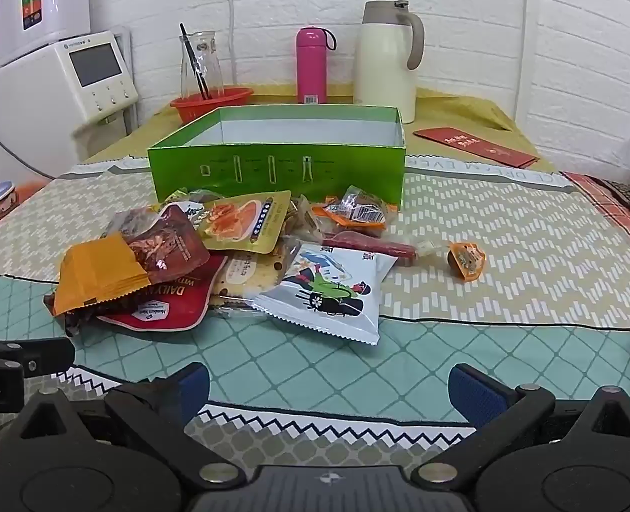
**Check: the spot at [432, 102] nearer than 100 cm to camera? Write 1 for yes and 0 for no.**
1

**Which is further into the scene, the spot at [83, 65] or the spot at [444, 313]?**
The spot at [83, 65]

**which one closer to camera, the spot at [403, 84] or the spot at [579, 286]?**
The spot at [579, 286]

**Work out how far the spot at [403, 84] is from the spot at [432, 102]. (Unit: cm)**
12.4 cm

